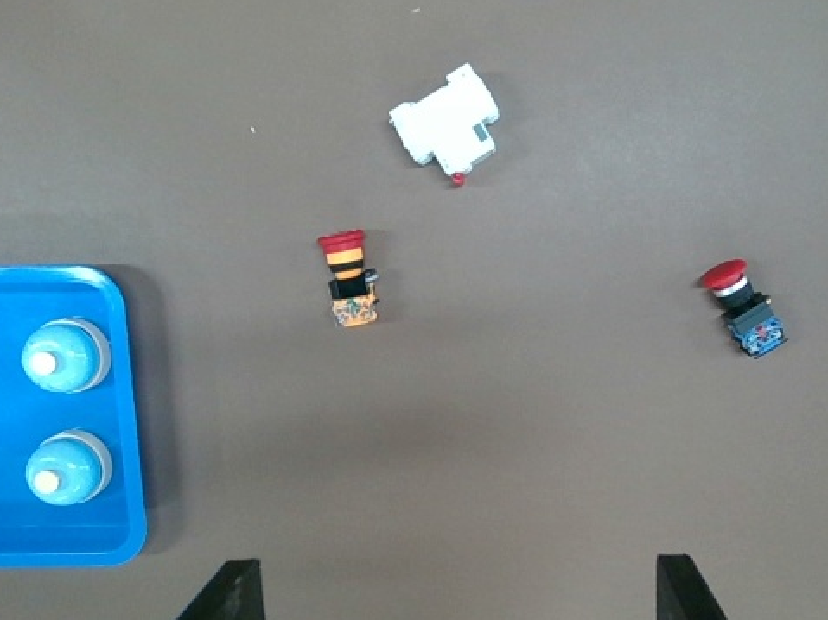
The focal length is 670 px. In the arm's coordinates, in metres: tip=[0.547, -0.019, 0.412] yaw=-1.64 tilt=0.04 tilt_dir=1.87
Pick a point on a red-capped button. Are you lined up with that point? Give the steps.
Red-capped button: at (728, 272)
Going straight down, the gripper lands at: (504, 332)
Gap right in the picture ≈ 0.183 m
Gap up in the picture ≈ 0.052 m
Picture right, in the arm's axes = (cos(yaw), sin(yaw)) = (cos(-1.64), sin(-1.64)) = (-0.069, -0.998)
Picture up, in the arm's axes = (-sin(yaw), cos(yaw)) = (0.998, -0.069)
Move = gap right · picture right + gap up · picture up = 0.183 · (-0.069, -0.998) + 0.052 · (0.998, -0.069) = (0.039, -0.186) m
Target = tip + move = (0.547, -0.019) + (0.039, -0.186) = (0.586, -0.205) m
Length of the move = √(0.039² + (-0.186)²) = 0.190 m
Lined up (within 0.02 m)? 0.190 ≥ 0.02, so no
